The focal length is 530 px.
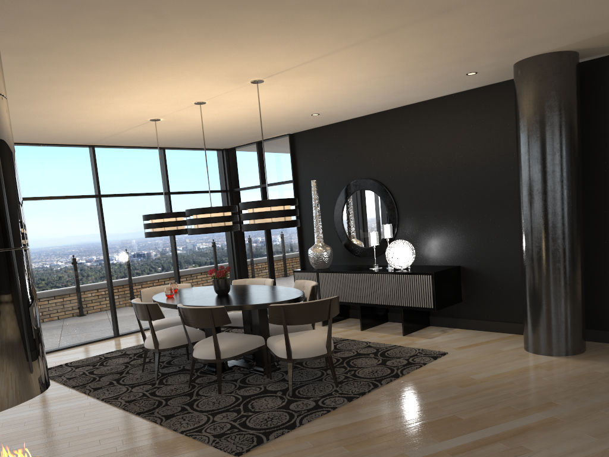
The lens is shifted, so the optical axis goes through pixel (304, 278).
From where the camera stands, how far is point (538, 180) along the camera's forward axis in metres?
4.79

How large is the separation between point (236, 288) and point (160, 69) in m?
2.50

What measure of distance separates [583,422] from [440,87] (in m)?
3.70

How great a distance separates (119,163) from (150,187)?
57 centimetres

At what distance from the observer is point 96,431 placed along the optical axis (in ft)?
13.3

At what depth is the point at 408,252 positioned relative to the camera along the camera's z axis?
6135 millimetres

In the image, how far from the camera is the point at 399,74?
4.88 metres

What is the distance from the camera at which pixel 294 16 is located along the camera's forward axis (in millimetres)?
3246

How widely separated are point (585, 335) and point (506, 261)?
1.18m

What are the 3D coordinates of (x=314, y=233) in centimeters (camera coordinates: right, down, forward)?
(15, -67, 780)

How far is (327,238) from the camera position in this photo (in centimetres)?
763

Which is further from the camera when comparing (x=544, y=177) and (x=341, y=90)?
(x=341, y=90)

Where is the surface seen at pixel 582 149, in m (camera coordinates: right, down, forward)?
(2.71, -1.26, 5.12)

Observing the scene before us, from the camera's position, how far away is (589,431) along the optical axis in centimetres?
334

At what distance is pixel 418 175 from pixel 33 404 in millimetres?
4863

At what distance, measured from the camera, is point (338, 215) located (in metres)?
7.39

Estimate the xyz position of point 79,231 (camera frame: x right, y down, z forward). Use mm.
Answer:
(-3099, -658, 7248)

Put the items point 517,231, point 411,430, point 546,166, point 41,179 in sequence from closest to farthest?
point 411,430, point 546,166, point 517,231, point 41,179

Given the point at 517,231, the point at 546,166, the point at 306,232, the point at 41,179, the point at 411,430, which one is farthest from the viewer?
the point at 306,232

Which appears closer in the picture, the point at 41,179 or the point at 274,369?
the point at 274,369

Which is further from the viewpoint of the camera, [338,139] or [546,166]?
[338,139]

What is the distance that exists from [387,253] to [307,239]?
1.96 meters

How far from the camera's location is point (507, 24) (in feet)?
12.3
